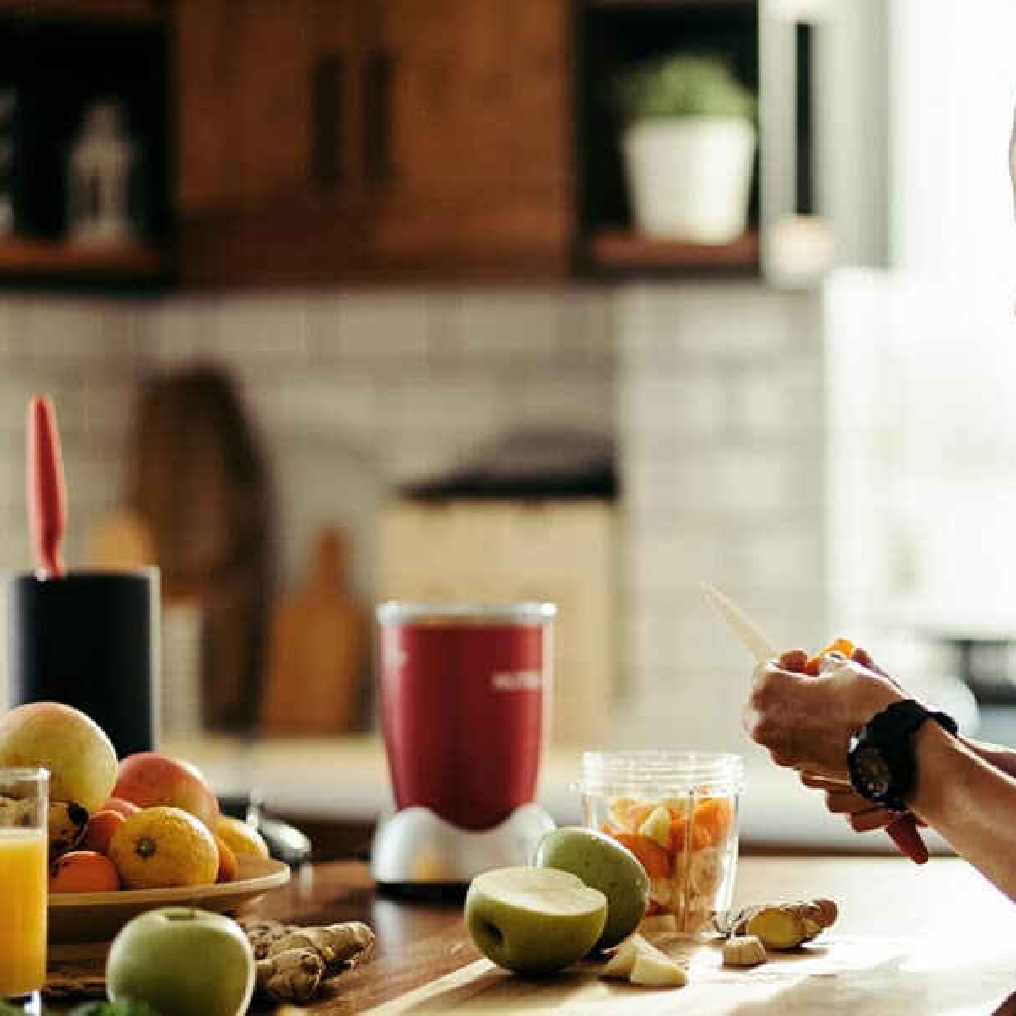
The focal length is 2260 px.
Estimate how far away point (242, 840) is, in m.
1.796
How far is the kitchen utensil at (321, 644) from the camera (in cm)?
425.2
